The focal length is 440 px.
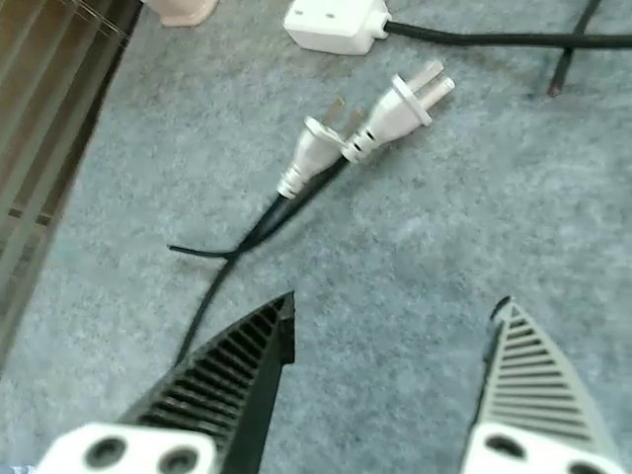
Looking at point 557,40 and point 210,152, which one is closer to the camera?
point 557,40

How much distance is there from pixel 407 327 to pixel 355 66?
132mm

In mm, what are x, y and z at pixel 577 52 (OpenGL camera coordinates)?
(93, 66, -159)

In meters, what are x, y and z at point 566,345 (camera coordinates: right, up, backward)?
(0.075, -0.032, -0.134)

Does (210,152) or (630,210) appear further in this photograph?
(210,152)

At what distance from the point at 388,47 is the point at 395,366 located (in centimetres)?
14.7

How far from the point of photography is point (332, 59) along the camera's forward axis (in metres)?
0.23

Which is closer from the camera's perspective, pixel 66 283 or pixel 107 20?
pixel 66 283

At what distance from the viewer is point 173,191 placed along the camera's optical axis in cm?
28.1

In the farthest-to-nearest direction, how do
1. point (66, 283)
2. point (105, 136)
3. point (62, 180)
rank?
point (62, 180) > point (105, 136) > point (66, 283)

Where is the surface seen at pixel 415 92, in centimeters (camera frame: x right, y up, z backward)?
(3.9, 5.7, -17.5)

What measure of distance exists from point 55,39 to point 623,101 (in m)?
0.42

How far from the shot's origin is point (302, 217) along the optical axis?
8.33 inches

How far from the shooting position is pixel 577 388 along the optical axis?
0.09 m

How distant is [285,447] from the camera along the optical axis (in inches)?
7.06

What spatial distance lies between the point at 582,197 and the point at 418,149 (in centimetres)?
6.4

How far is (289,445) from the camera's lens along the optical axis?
7.03 inches

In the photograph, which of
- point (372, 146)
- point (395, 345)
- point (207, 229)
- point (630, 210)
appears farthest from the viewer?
point (207, 229)

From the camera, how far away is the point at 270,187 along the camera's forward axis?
23.1 cm

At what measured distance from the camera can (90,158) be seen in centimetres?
36.3

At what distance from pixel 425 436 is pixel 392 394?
0.057ft

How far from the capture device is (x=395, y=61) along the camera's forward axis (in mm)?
208
